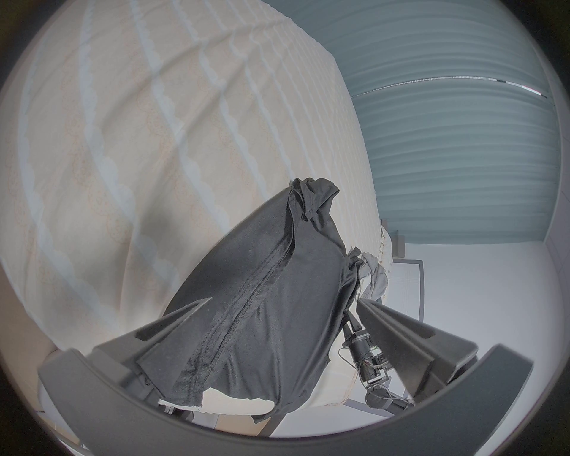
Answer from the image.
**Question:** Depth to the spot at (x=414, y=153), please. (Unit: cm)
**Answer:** ~100.9 cm

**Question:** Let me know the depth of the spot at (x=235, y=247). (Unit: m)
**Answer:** ~0.164 m

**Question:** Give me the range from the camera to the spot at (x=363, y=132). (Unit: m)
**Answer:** ~1.147 m

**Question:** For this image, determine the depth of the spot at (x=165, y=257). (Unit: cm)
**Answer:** ~11.2 cm

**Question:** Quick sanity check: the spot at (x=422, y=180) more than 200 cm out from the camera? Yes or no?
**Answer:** No

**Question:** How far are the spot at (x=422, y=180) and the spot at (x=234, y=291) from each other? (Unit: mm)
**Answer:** ~1722 mm

